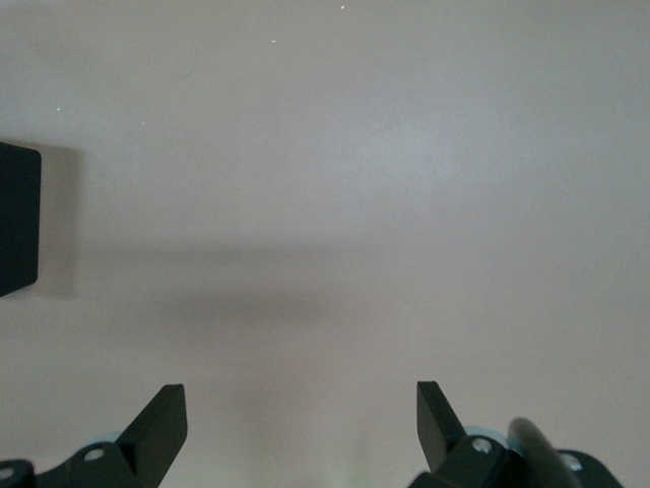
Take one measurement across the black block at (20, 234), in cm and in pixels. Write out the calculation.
Physical size ≈ 21.7 cm
Opposite edges: (20, 147), (20, 288)
Size in pixels = 288 − 147 = 141 px
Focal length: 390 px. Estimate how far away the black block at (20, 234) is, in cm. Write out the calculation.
Distance = focal length × physical size ÷ size in pixels = 390 × 21.7 ÷ 141 = 60.0 cm
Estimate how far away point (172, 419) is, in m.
0.139
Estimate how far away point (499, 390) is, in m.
0.651
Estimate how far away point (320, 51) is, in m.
0.593
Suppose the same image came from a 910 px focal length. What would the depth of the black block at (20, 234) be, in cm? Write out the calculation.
Distance = focal length × physical size ÷ size in pixels = 910 × 21.7 ÷ 141 = 140.0 cm
